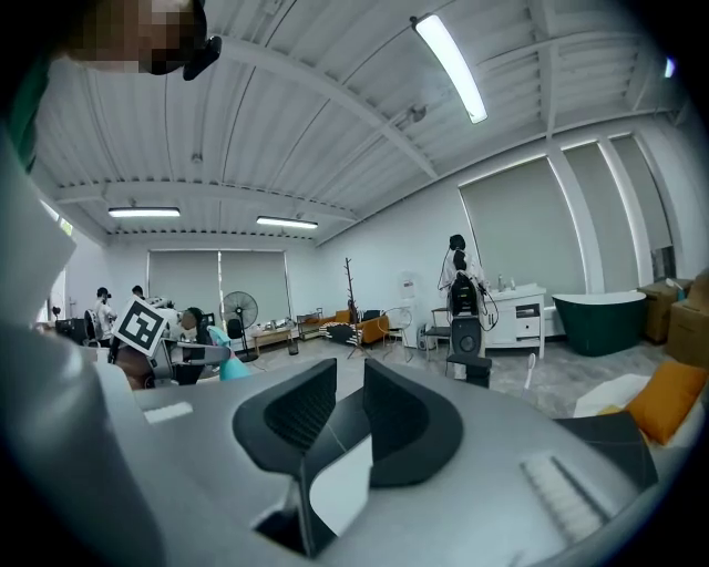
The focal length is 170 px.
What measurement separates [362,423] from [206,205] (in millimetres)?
3420

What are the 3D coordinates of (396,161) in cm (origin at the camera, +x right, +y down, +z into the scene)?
(66.5, -168.4, 214.3)

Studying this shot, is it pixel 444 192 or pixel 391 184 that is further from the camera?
pixel 391 184

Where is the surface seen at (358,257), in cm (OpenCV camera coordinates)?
(16.8, -40.9, 375.0)

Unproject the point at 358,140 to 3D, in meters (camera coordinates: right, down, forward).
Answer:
(0.091, -1.632, 1.695)

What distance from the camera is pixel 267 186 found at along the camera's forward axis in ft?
7.28

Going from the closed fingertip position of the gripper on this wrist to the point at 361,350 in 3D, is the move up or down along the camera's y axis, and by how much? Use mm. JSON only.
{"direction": "down", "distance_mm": 1276}

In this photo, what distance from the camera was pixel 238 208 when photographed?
101.27 inches

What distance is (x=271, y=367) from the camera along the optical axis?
246.1cm

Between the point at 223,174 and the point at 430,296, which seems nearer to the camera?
the point at 223,174

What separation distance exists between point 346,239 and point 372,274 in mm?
1154

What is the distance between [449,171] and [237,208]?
3608mm

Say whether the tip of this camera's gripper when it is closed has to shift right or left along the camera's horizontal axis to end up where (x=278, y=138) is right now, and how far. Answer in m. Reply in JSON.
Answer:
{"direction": "left", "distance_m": 0.792}

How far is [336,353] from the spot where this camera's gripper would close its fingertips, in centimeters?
306.3

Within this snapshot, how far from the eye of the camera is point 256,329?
11.657 feet

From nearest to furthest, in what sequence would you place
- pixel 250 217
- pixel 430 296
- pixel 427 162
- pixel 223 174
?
1. pixel 223 174
2. pixel 427 162
3. pixel 430 296
4. pixel 250 217

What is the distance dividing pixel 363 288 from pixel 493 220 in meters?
2.70

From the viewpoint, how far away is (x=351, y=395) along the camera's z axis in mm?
506

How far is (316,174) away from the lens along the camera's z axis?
221.1cm

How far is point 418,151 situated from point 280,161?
5.936 ft

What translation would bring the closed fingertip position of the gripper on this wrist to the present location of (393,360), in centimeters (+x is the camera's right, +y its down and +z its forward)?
(62.5, 117.3, 211.6)

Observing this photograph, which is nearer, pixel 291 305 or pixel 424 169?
pixel 424 169

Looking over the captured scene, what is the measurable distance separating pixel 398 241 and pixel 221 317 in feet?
13.14

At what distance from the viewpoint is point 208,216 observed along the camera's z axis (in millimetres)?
2480

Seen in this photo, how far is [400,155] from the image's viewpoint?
202.5 cm

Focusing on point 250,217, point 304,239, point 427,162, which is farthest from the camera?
point 304,239

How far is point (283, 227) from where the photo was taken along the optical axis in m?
3.73
